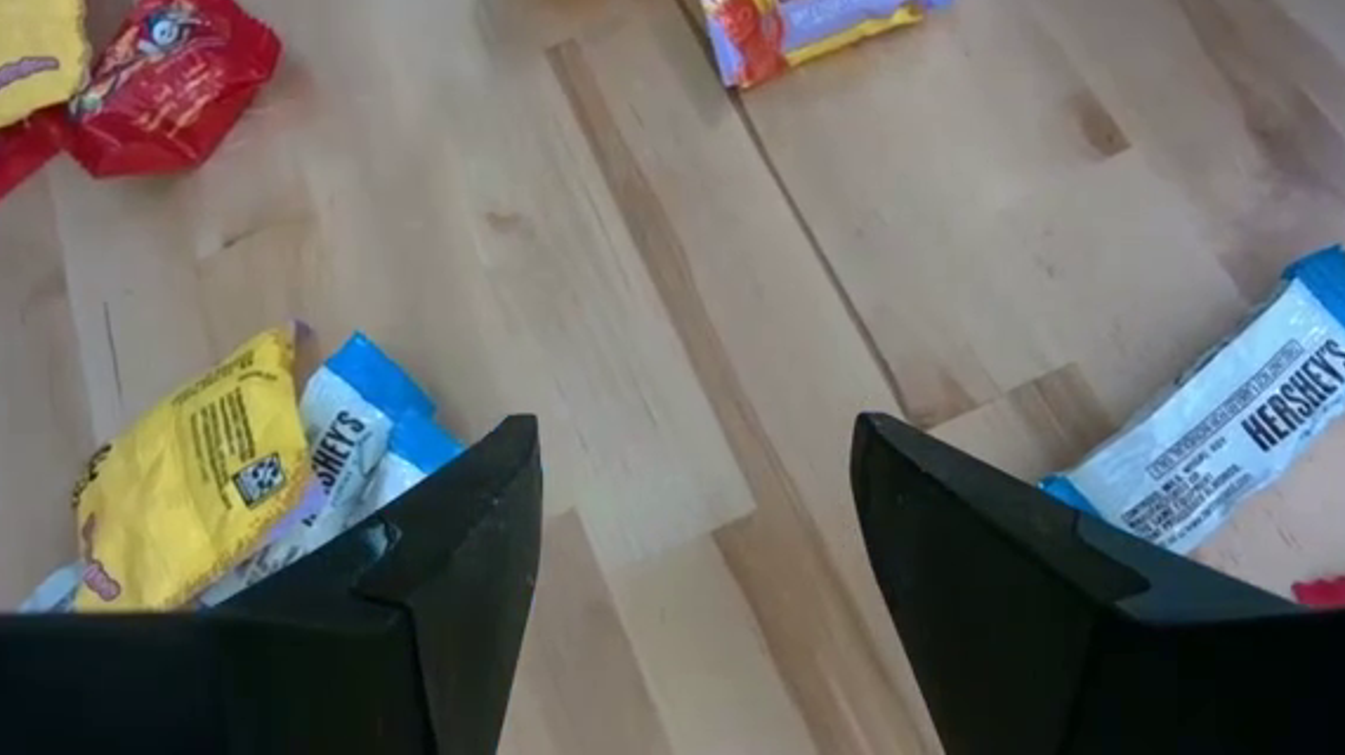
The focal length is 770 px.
Would the yellow packet at 194,484 turn out too wide for fingers spreading to 130 mm? Write 1 for yes and 0 for no.

0

What is the camera-frame offset (left/right, up/down, forward/back) of the yellow packet at 194,484 relative to the red packet at 185,69? [mm]

right 38 mm, down 124 mm, back 59 mm

